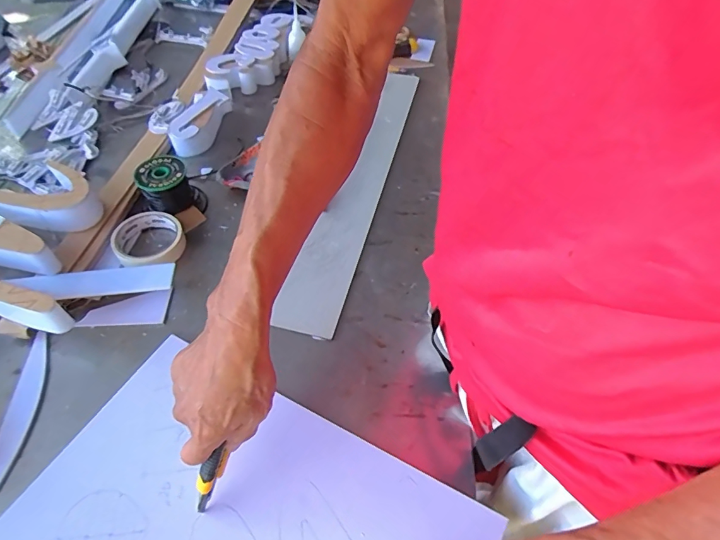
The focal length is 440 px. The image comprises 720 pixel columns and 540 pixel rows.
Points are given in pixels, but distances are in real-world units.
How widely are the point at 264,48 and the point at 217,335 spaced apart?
0.743 meters

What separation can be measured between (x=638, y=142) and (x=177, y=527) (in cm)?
44.6

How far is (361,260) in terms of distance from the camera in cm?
59.2

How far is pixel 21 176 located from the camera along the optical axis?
2.194 ft

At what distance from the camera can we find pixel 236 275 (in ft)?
1.094

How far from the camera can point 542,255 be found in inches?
9.71

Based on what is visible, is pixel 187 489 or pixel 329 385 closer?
pixel 187 489

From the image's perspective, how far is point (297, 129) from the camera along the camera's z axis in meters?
0.340

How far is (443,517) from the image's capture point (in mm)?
401

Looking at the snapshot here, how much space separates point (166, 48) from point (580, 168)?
3.394 ft

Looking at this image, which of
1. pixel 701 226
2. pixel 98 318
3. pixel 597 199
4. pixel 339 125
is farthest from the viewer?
pixel 98 318

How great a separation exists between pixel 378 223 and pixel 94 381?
404 millimetres

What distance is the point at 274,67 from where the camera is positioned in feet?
2.867

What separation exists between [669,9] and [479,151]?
0.370 ft

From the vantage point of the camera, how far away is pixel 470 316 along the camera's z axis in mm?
336

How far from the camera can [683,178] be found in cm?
17.7

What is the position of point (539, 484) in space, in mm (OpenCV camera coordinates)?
(159, 191, 400)

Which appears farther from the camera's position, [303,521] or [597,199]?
[303,521]

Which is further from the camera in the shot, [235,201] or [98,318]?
[235,201]

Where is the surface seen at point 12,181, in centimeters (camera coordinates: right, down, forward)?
(-53.3, -13.5, 66.4)

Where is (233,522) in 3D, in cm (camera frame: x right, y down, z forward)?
(-11.5, 22.8, 39.5)

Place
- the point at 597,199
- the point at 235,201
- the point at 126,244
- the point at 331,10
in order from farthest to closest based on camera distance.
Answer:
1. the point at 235,201
2. the point at 126,244
3. the point at 331,10
4. the point at 597,199

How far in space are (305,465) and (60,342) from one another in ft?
1.054
